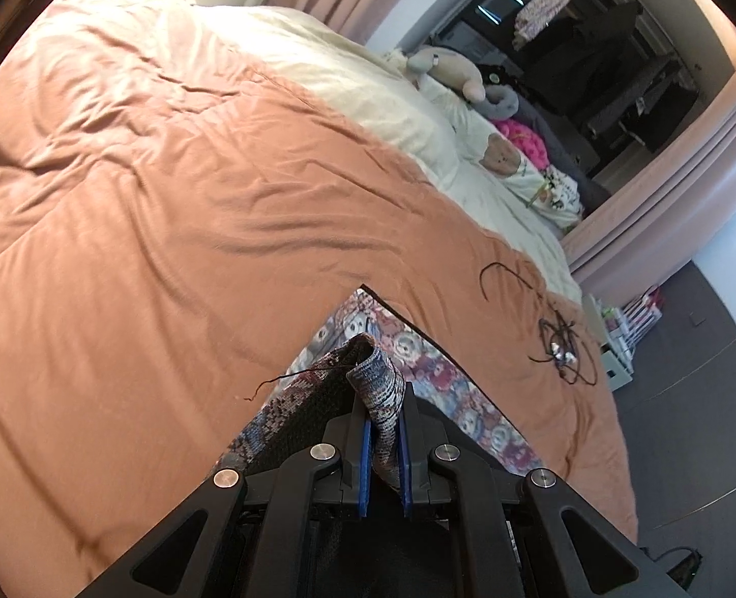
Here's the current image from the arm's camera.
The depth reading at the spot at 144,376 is 7.0 inches.
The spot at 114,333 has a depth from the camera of 7.0 inches.
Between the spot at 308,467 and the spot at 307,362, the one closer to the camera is the spot at 308,467.
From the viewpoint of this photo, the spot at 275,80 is 19.8 inches away.
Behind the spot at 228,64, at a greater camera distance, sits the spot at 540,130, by 27.8 inches.
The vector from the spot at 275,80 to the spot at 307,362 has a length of 22.6 inches.
